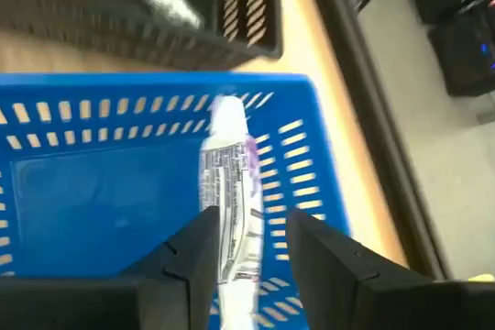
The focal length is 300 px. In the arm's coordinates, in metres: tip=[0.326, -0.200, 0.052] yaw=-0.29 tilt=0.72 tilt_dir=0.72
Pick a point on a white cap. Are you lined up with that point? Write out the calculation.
White cap: pixel (228, 115)
Going straight down, the gripper lands at: (248, 219)
Error right in the picture ~ -0.007 m
Error up in the picture ~ 0.044 m
Picture right, in the arm's axes = (cos(yaw), sin(yaw)) = (cos(-0.29), sin(-0.29)) = (0.958, -0.286)
Picture up, in the arm's axes = (-sin(yaw), cos(yaw)) = (0.286, 0.958)
Move = error right * picture right + error up * picture up = -0.007 * (0.958, -0.286) + 0.044 * (0.286, 0.958) = (0.006, 0.044) m
New position = tip + move = (0.326, -0.200) + (0.006, 0.044) = (0.332, -0.156) m
Distance to move = sqrt(0.006**2 + 0.044**2) = 0.044 m
Lined up (within 0.02 m)? 0.044 >= 0.02, so no
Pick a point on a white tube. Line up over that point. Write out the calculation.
White tube: pixel (230, 188)
Going straight down, the gripper lands at: (248, 219)
Error right in the picture ~ -0.007 m
Error up in the picture ~ 0.013 m
Picture right, in the arm's axes = (cos(yaw), sin(yaw)) = (cos(-0.29), sin(-0.29)) = (0.958, -0.286)
Picture up, in the arm's axes = (-sin(yaw), cos(yaw)) = (0.286, 0.958)
Move = error right * picture right + error up * picture up = -0.007 * (0.958, -0.286) + 0.013 * (0.286, 0.958) = (-0.003, 0.014) m
New position = tip + move = (0.326, -0.200) + (-0.003, 0.014) = (0.323, -0.186) m
Distance to move = sqrt((-0.003)**2 + 0.014**2) = 0.014 m
Already lined up (within 0.02 m)? 0.014 < 0.02, so yes
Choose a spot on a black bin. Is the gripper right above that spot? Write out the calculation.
Black bin: pixel (106, 26)
Going straight down, the gripper lands at: (248, 219)
Error right in the picture ~ -0.058 m
Error up in the picture ~ 0.084 m
Picture right, in the arm's axes = (cos(yaw), sin(yaw)) = (cos(-0.29), sin(-0.29)) = (0.958, -0.286)
Picture up, in the arm's axes = (-sin(yaw), cos(yaw)) = (0.286, 0.958)
Move = error right * picture right + error up * picture up = -0.058 * (0.958, -0.286) + 0.084 * (0.286, 0.958) = (-0.032, 0.097) m
New position = tip + move = (0.326, -0.200) + (-0.032, 0.097) = (0.294, -0.103) m
Distance to move = sqrt((-0.032)**2 + 0.097**2) = 0.102 m
Lined up (within 0.02 m)? 0.102 >= 0.02, so no
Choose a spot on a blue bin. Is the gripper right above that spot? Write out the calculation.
Blue bin: pixel (70, 147)
Going straight down, the gripper lands at: (248, 219)
Error right in the picture ~ -0.069 m
Error up in the picture ~ 0.034 m
Picture right, in the arm's axes = (cos(yaw), sin(yaw)) = (cos(-0.29), sin(-0.29)) = (0.958, -0.286)
Picture up, in the arm's axes = (-sin(yaw), cos(yaw)) = (0.286, 0.958)
Move = error right * picture right + error up * picture up = -0.069 * (0.958, -0.286) + 0.034 * (0.286, 0.958) = (-0.056, 0.052) m
New position = tip + move = (0.326, -0.200) + (-0.056, 0.052) = (0.270, -0.148) m
Distance to move = sqrt((-0.056)**2 + 0.052**2) = 0.076 m
Lined up (within 0.02 m)? 0.076 >= 0.02, so no
